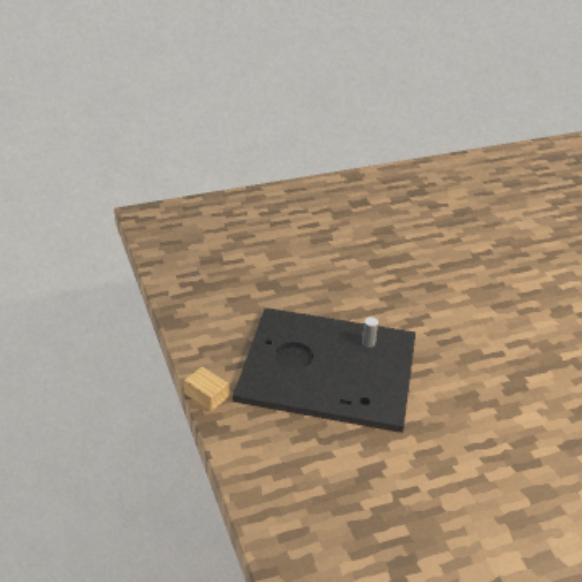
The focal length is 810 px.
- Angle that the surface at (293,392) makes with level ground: 0 deg
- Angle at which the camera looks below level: 39 deg
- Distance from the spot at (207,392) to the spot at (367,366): 17.9 cm
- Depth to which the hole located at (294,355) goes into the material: 0.8 cm
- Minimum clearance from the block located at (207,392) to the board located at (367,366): 0.6 cm
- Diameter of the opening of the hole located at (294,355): 4.3 cm
